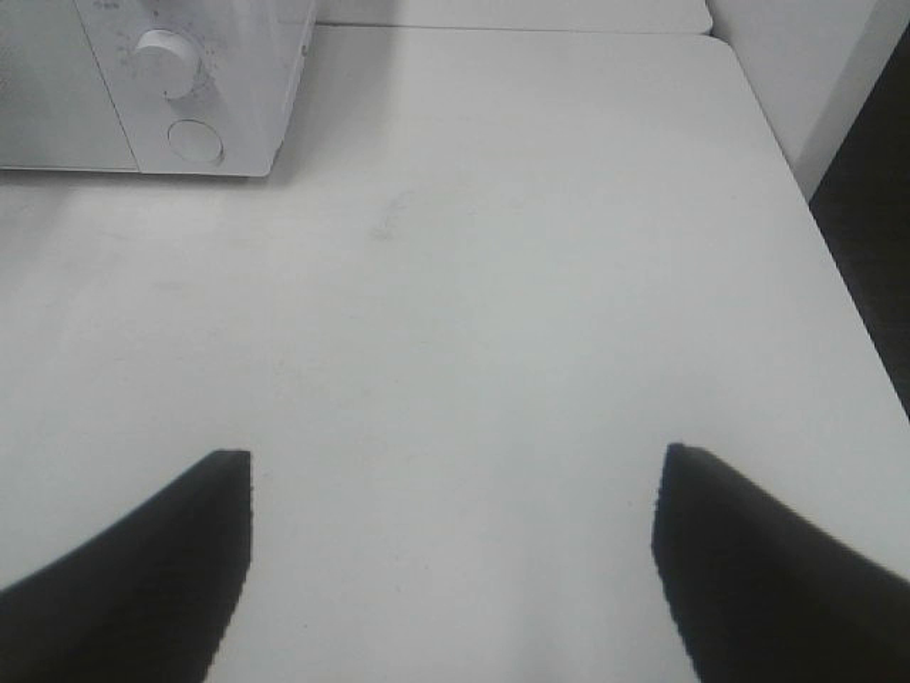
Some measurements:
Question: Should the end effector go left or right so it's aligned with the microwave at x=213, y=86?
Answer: left

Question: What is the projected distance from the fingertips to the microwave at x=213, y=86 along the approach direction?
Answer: 0.379 meters

